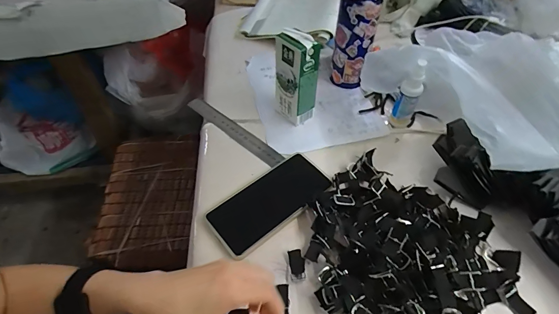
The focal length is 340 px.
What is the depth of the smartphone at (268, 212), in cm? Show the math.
Edges: (219, 240), (315, 166)
True size across the view: about 16.0 cm
Apparent size = sqrt((315 - 219)^2 + (240 - 166)^2) = 121 px
Distance = focal length * true size / apparent size = 340 * 16.0 / 121 = 45.0 cm
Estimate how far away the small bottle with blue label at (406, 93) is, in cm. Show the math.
Edges: (423, 59), (395, 127)
True size across the view: about 10.9 cm
Apparent size = sqrt((423 - 395)^2 + (127 - 59)^2) = 74 px
Distance = focal length * true size / apparent size = 340 * 10.9 / 74 = 50.1 cm
